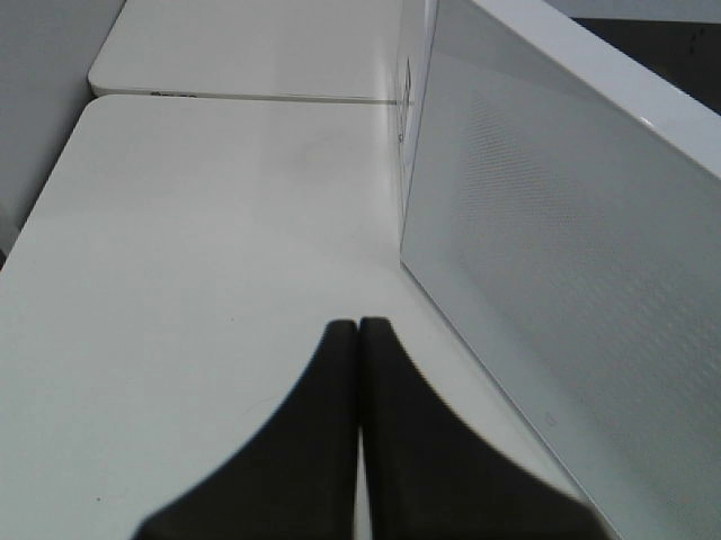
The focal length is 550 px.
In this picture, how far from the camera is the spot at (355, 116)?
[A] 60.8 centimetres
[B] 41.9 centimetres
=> [A]
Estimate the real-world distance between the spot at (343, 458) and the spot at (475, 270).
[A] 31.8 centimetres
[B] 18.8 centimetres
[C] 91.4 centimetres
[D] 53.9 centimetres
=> [A]
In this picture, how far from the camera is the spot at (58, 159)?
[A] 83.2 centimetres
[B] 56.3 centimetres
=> [B]
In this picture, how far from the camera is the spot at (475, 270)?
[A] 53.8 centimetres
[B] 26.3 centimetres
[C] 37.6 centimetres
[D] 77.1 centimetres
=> [C]
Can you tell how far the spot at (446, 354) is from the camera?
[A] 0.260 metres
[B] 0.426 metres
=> [B]
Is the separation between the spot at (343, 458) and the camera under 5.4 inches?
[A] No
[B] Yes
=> [B]
